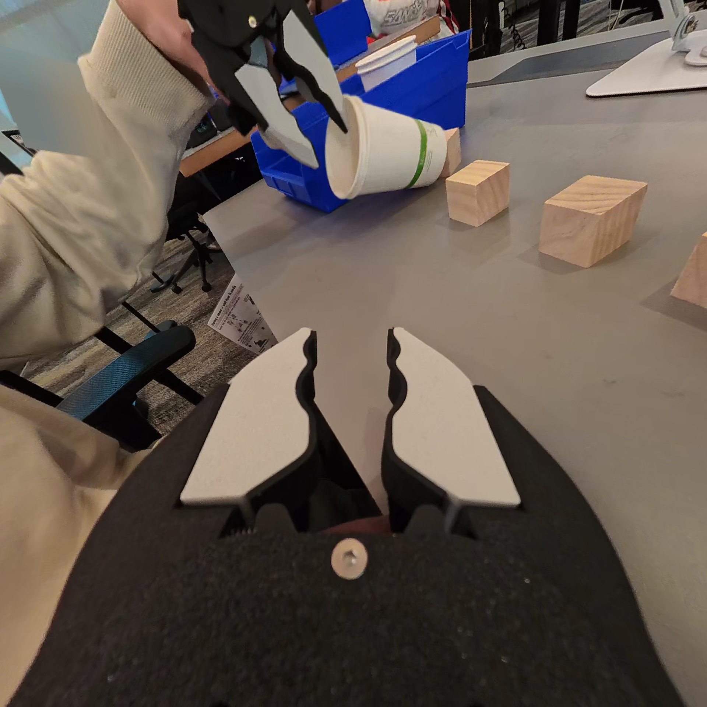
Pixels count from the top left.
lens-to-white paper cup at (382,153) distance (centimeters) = 29.6
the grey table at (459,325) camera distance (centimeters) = 21.2
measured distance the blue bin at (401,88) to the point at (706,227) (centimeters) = 35.8
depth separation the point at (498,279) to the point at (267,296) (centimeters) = 11.0
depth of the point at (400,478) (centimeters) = 7.0
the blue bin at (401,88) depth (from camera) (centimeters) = 37.8
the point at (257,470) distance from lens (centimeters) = 6.7
